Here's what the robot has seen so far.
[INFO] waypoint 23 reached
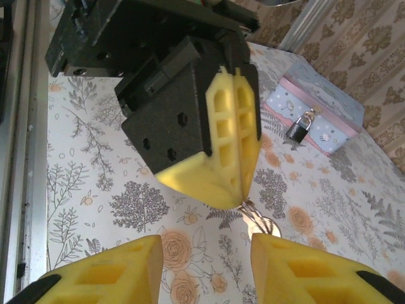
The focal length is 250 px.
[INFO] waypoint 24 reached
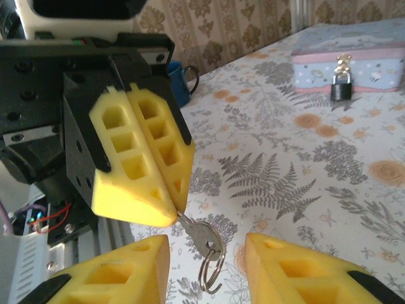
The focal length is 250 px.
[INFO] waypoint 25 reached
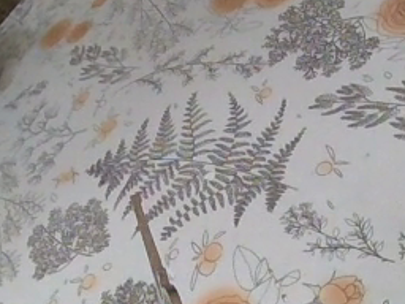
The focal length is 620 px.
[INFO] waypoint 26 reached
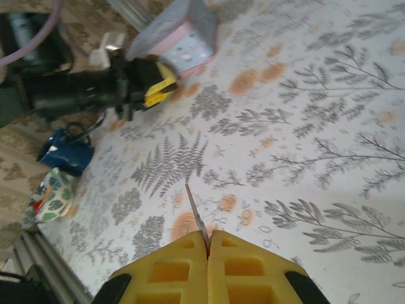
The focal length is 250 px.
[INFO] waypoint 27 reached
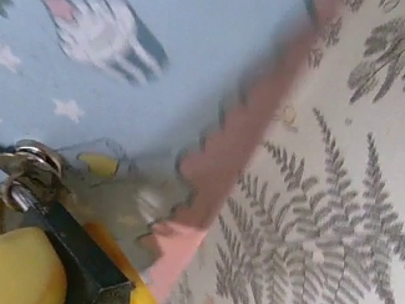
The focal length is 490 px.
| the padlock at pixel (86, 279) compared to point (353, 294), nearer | The padlock at pixel (86, 279) |
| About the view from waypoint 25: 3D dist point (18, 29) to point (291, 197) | 448 mm |
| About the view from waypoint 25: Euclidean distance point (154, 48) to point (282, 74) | 136 mm |
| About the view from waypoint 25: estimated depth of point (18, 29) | 644 mm |
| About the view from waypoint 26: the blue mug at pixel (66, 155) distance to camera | 518 mm |
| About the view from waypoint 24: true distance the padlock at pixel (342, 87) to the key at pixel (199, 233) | 414 mm |
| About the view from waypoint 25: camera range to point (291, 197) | 296 mm |
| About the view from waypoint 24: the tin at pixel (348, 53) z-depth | 398 mm |
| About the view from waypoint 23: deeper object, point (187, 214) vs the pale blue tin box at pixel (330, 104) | The pale blue tin box at pixel (330, 104) |
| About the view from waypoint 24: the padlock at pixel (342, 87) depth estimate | 414 mm |
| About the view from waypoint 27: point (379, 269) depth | 171 mm |
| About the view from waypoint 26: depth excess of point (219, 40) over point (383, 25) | 202 mm |
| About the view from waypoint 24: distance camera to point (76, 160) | 112 mm |
